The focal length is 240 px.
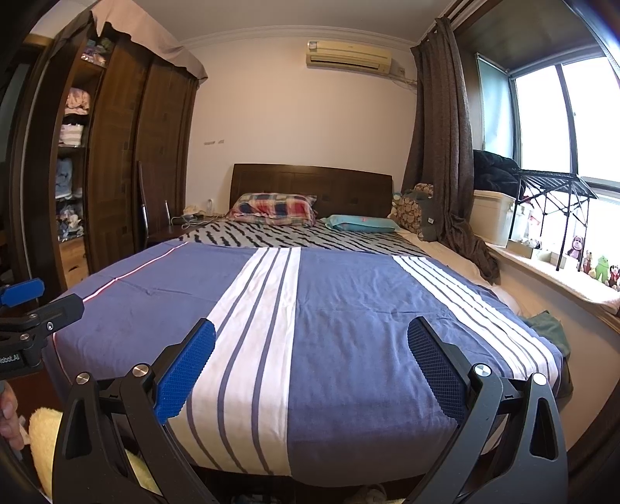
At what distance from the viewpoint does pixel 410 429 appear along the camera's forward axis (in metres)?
0.272

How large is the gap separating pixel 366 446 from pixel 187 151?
2.654 m

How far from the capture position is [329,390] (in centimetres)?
32.6

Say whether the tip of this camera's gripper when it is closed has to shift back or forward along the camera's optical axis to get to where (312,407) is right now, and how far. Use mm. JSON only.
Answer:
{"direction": "forward", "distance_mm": 170}

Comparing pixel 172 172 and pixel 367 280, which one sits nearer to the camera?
pixel 367 280

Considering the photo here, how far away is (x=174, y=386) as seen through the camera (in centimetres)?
6.7

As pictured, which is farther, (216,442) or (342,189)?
(342,189)

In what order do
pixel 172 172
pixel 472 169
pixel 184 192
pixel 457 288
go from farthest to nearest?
1. pixel 184 192
2. pixel 172 172
3. pixel 472 169
4. pixel 457 288

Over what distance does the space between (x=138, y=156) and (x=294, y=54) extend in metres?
1.788

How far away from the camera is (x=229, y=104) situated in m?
1.966

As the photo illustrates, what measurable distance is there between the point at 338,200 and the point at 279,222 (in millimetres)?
651

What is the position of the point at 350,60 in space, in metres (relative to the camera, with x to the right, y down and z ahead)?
(0.390, -1.857, 1.691)

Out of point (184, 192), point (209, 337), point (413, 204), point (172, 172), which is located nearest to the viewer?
point (209, 337)

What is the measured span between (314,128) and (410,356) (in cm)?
214.7

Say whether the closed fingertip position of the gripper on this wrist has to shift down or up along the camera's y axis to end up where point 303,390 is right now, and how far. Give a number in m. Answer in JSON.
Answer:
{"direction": "down", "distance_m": 0.167}

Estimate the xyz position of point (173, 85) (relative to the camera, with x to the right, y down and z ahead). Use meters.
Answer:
(-1.256, -1.576, 1.523)

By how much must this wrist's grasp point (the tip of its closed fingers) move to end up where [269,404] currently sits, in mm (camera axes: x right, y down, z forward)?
(-59, 180, 168)

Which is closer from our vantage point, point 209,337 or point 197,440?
point 209,337

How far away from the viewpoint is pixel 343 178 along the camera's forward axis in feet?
6.845

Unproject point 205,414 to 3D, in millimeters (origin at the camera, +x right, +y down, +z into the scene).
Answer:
(-158, 241, 280)

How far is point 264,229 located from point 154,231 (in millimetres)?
937

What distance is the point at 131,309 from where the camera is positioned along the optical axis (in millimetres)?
470

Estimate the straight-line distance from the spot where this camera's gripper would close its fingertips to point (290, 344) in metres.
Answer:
0.333

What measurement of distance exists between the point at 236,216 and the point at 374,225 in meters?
1.064

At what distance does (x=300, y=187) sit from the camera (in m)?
2.104

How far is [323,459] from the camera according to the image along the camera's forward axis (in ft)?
0.879

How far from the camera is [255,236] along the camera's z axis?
4.658 feet
